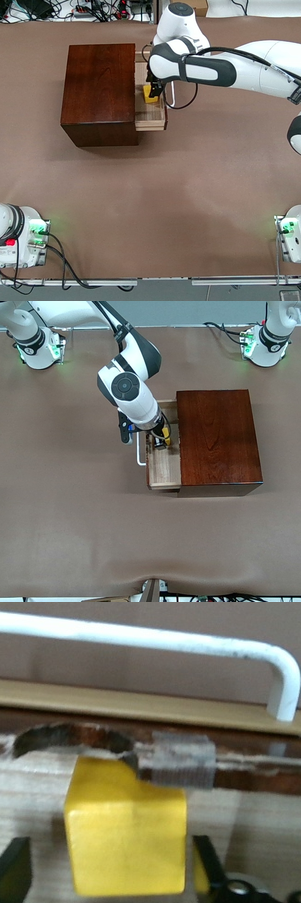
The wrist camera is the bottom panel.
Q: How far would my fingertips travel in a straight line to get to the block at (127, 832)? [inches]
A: 1.0 in
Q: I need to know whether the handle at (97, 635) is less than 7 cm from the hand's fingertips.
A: No
